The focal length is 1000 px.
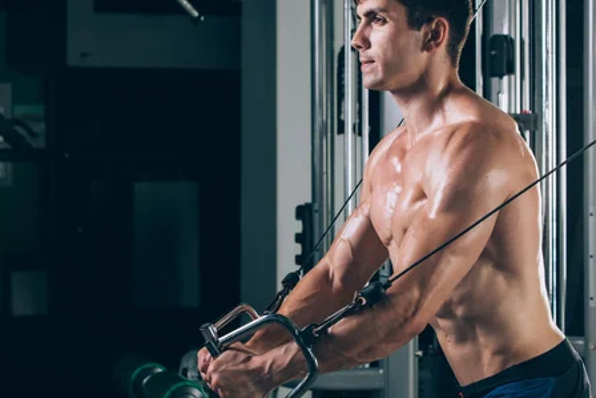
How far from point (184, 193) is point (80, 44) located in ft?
3.90

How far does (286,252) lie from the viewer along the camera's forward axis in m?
3.33

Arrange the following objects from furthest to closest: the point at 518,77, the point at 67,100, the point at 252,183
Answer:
the point at 67,100 > the point at 252,183 > the point at 518,77

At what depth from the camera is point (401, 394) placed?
2.22m

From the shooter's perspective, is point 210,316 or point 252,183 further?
point 210,316

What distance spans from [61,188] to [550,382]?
535 centimetres

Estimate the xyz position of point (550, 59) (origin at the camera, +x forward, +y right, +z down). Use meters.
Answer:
(2.31, 0.59, -0.32)

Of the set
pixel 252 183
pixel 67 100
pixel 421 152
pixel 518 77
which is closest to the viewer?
pixel 421 152

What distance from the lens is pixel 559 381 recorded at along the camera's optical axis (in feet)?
5.33

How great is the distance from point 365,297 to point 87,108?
539 cm

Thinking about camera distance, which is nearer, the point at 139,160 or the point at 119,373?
the point at 119,373

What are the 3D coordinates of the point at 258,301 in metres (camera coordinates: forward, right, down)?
(3.58, -0.14, 0.37)

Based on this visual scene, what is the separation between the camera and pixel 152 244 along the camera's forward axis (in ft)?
21.5

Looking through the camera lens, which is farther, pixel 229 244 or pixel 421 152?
pixel 229 244

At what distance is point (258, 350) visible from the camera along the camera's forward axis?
164 centimetres

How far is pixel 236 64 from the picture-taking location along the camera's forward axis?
267 inches

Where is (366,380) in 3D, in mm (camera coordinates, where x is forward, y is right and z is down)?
(2340, 160, 424)

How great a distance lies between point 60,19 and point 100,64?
404 mm

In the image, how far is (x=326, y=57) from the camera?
2.84 meters

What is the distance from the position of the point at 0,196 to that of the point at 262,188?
176 inches

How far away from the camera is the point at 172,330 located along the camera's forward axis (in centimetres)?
635

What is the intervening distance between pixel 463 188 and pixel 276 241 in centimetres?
191

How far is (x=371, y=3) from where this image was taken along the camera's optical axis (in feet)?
5.02
